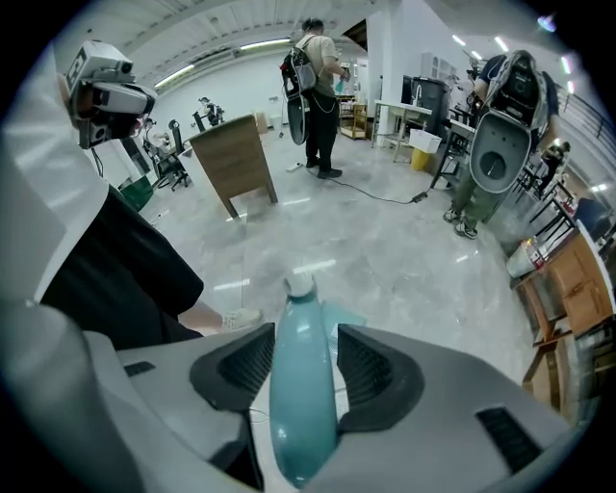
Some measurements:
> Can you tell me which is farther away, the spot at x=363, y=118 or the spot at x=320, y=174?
the spot at x=363, y=118
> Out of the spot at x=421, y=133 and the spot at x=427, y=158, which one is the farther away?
the spot at x=427, y=158
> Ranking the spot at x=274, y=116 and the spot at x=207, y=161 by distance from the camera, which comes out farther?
the spot at x=274, y=116
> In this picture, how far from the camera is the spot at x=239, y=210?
1.43 m
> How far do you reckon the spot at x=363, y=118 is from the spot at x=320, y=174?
2.26 m
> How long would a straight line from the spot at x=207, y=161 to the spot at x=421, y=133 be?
2.37 m
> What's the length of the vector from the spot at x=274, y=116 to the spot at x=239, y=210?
4.63 m
